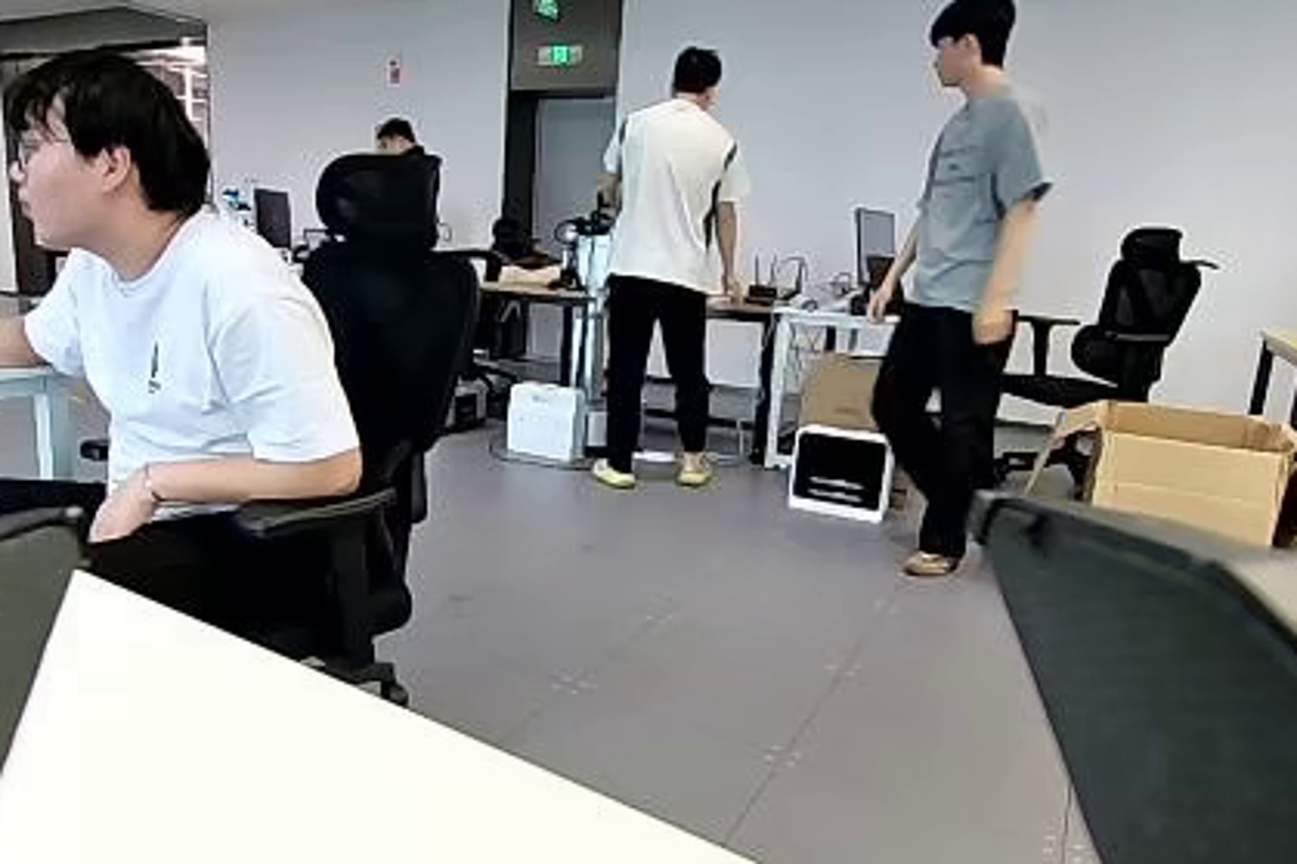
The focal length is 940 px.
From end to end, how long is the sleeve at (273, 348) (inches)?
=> 7.8 in
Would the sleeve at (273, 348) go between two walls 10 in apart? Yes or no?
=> yes
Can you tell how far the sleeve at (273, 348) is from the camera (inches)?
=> 43.4 in
